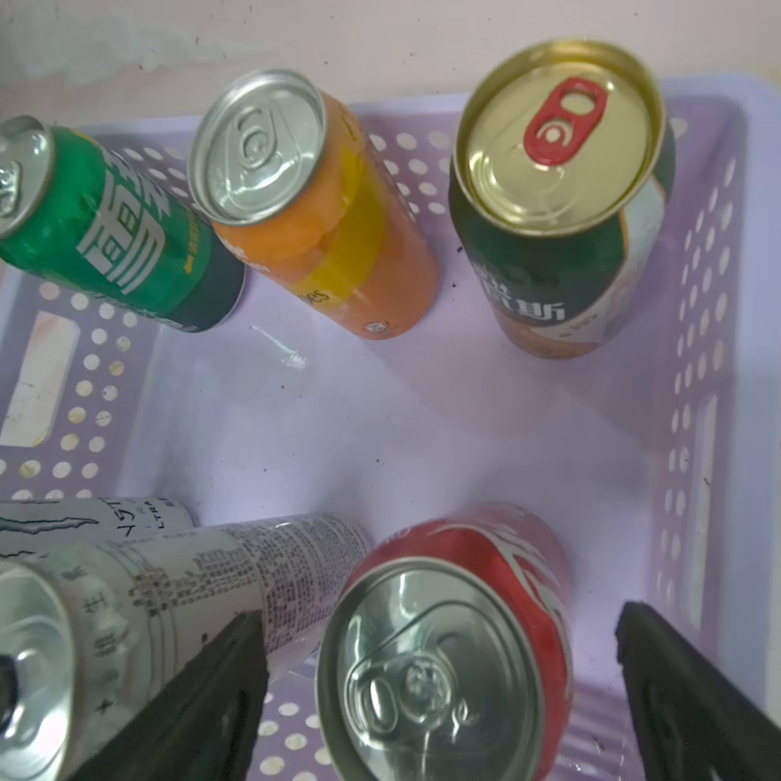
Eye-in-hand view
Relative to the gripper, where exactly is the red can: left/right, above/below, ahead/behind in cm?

right by 0.2 cm, down by 0.5 cm and back by 0.1 cm

